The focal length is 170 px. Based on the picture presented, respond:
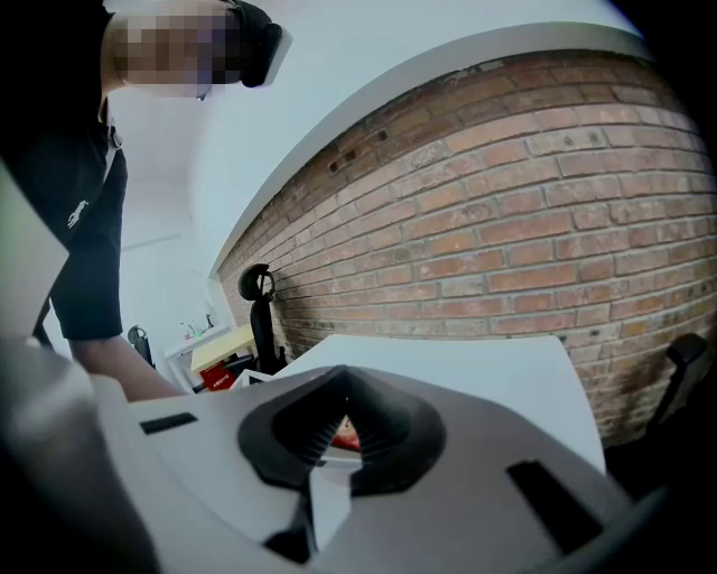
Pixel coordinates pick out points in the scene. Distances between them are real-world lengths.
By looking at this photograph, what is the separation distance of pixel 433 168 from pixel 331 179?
329 mm

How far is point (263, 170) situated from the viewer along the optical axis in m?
0.49

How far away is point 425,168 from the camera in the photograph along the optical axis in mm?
355

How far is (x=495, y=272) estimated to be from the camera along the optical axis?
33.2cm

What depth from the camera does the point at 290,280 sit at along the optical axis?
810 mm

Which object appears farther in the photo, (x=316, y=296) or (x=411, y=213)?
(x=316, y=296)

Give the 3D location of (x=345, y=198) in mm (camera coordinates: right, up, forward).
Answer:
(-41, 279, 507)

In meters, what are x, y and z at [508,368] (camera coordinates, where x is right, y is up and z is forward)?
(0.314, -0.173, 0.265)

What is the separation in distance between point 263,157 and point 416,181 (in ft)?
1.71

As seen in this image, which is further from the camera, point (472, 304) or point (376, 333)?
point (376, 333)

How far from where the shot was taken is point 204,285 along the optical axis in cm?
168.3

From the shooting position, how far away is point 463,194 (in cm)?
32.7

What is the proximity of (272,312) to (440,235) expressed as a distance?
3.447ft

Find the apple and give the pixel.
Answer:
[348, 436]

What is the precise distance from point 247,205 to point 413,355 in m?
0.86

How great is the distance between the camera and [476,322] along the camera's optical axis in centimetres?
38.6

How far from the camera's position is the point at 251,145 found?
0.49 metres

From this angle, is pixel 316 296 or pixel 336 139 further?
pixel 316 296
